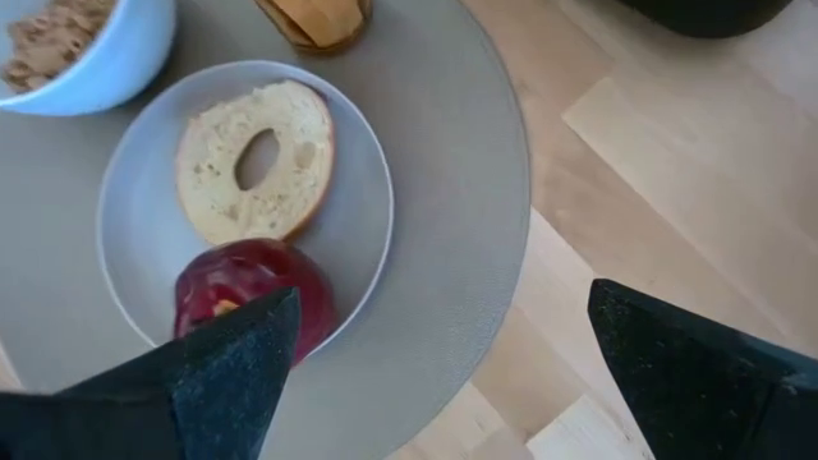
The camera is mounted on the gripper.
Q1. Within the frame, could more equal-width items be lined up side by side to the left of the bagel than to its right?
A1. No

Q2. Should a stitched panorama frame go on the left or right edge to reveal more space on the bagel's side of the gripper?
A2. Left

